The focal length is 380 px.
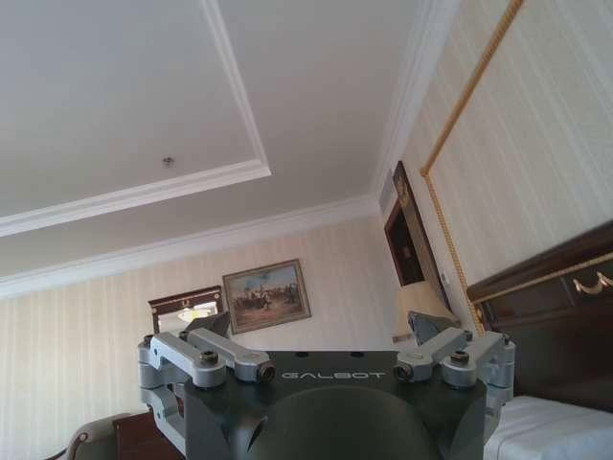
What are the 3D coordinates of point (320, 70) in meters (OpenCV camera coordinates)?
(0.101, -0.902, 2.085)

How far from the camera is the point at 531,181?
1342 millimetres

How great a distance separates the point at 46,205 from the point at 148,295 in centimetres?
129.5

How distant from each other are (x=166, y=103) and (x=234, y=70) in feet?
1.736

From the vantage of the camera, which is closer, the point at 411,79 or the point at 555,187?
the point at 555,187

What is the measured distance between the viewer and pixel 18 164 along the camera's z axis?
2.436 m

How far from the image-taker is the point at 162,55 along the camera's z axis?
6.203ft

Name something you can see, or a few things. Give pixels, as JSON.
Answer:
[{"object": "lamp", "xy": [421, 309]}]

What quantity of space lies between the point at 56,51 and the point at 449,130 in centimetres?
194.2

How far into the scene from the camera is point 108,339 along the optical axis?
12.181 ft

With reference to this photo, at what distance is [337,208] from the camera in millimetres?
3957

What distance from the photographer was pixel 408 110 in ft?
7.902

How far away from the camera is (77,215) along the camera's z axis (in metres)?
3.050

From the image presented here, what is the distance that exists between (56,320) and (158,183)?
202.4 centimetres

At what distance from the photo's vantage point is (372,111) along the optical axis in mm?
2568

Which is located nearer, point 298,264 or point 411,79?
point 411,79

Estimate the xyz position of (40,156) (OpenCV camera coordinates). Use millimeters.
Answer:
(-1701, -491, 2419)

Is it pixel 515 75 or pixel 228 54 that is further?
pixel 228 54
